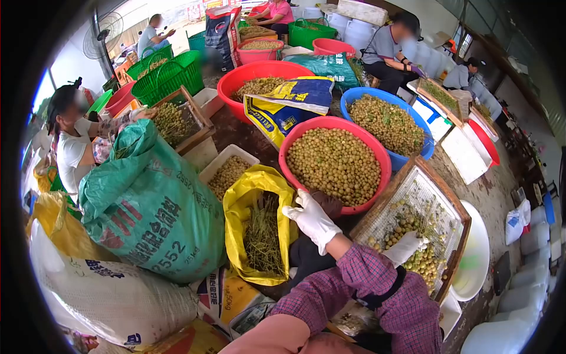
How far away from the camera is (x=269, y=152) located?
951mm

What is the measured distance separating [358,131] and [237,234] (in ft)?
2.12

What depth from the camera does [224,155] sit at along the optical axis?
81.4cm

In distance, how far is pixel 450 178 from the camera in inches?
31.17

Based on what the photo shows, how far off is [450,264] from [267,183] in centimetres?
71.4

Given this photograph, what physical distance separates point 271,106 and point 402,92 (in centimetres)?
87.7

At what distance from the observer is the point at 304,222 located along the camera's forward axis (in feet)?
1.00

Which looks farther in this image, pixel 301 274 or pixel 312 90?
pixel 312 90

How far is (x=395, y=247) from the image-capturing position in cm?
35.1

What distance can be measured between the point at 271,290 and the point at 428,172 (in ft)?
2.63

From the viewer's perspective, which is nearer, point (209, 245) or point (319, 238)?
point (319, 238)

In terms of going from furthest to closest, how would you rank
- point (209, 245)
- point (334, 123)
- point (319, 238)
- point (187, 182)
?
point (334, 123) → point (209, 245) → point (187, 182) → point (319, 238)

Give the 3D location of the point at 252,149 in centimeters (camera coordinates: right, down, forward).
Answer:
(-25.3, -20.7, 94.8)

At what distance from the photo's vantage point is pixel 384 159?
68.3 cm

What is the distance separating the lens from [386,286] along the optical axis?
0.771 ft

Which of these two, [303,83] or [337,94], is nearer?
[303,83]

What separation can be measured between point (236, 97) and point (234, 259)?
96.0 centimetres

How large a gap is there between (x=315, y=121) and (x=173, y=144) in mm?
612

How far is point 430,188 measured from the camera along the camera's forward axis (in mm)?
562

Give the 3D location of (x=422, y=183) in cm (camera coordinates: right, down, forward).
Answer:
(47.5, -1.5, 57.7)

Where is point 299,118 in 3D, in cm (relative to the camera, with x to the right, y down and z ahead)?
(0.2, -33.8, 84.6)

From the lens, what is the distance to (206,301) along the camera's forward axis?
1.960ft

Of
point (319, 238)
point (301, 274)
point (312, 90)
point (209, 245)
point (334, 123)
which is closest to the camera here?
point (319, 238)
